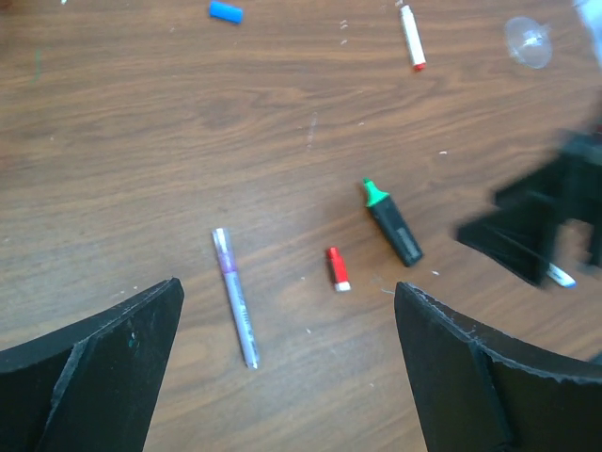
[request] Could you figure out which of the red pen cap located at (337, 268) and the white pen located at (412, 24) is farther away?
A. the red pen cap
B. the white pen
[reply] B
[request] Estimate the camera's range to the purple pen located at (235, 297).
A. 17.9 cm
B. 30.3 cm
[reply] B
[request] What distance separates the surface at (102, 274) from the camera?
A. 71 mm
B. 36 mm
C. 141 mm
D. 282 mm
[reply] D
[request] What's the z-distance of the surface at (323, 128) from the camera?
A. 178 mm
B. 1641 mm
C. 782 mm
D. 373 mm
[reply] D
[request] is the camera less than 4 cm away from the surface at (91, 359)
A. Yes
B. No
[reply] B
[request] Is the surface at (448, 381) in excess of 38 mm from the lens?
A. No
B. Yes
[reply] B
